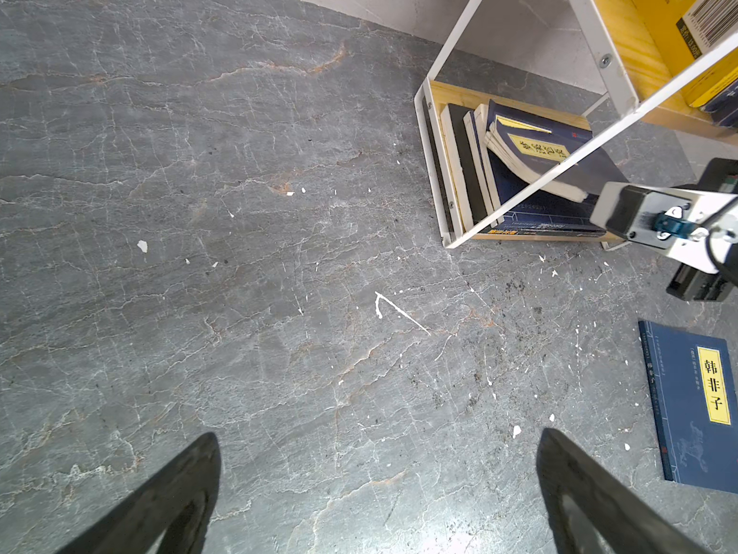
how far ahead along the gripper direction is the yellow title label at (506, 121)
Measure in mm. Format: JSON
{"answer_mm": 303}

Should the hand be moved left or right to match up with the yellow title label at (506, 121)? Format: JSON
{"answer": "right"}

